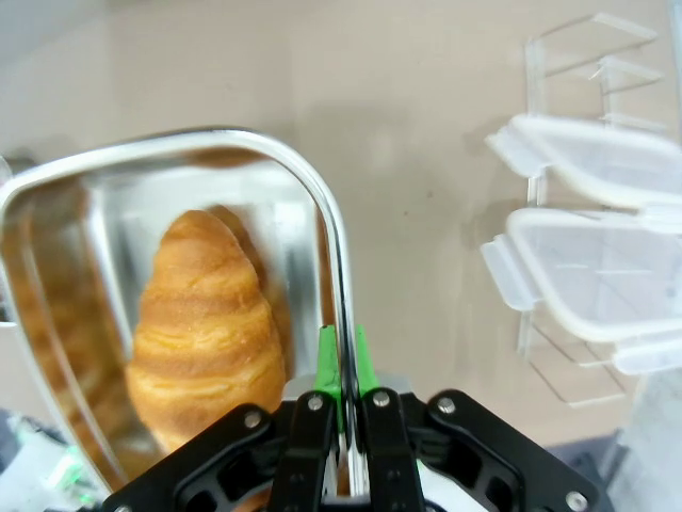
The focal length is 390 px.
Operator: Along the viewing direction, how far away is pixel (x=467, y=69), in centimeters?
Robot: 29.0 cm, roughly.
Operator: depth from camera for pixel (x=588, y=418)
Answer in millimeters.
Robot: Approximately 384 mm.
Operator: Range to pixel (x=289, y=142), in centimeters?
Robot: 31.1 cm from the camera.
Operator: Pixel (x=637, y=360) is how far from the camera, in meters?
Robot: 0.170 m from the camera.
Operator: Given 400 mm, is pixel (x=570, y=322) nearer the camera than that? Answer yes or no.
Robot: Yes.
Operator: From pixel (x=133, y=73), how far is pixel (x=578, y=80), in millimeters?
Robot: 413 mm
